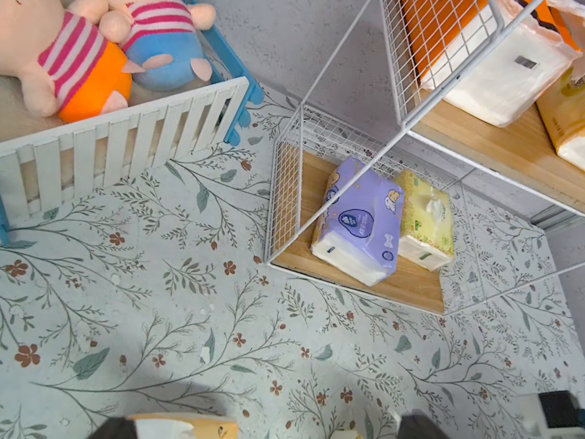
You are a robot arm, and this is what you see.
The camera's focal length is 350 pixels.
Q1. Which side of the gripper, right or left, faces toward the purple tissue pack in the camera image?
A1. Right.

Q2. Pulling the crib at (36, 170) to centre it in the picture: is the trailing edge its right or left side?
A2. Left.

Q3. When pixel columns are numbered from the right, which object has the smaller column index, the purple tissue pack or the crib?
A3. The purple tissue pack.

